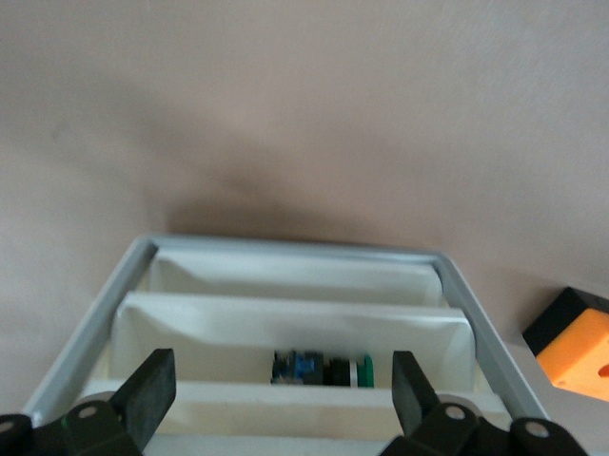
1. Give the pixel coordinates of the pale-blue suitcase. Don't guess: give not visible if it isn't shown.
not visible
